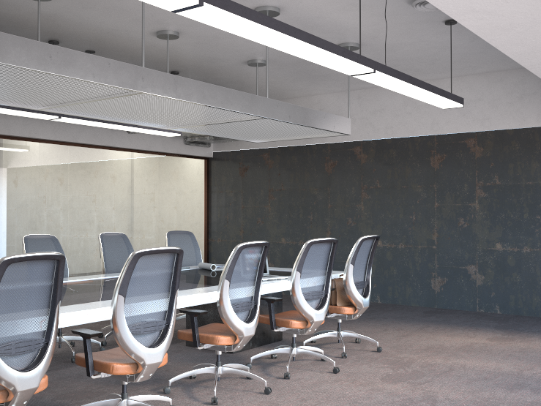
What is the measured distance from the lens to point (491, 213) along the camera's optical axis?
913 cm

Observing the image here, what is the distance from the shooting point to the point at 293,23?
22.2ft

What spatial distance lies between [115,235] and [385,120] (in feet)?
15.8

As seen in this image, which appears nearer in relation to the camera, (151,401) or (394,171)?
(151,401)

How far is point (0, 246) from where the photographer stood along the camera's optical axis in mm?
8667

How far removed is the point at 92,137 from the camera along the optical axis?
386 inches

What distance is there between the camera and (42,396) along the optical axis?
4.80 metres

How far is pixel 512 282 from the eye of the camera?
353 inches

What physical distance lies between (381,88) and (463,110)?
4.44 ft

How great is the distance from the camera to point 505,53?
4793 millimetres

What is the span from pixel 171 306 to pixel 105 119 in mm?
2838

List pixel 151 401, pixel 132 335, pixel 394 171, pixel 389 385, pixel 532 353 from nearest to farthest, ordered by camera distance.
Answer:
pixel 132 335
pixel 151 401
pixel 389 385
pixel 532 353
pixel 394 171

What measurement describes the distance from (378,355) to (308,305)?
1232 mm

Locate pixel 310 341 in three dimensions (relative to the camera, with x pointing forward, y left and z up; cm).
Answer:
(696, -42, -149)

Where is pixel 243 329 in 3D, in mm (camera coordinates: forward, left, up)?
(4815, 202, -940)

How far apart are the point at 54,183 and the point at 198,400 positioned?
5614 millimetres

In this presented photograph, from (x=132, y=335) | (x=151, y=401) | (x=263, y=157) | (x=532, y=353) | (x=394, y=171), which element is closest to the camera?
(x=132, y=335)

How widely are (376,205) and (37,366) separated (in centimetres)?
740

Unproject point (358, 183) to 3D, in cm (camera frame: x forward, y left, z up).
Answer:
(1034, -139, 31)

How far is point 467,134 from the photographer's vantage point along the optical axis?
9.34 m

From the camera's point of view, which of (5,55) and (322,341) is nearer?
(5,55)

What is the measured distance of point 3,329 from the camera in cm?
334

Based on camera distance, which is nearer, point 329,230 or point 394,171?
point 394,171
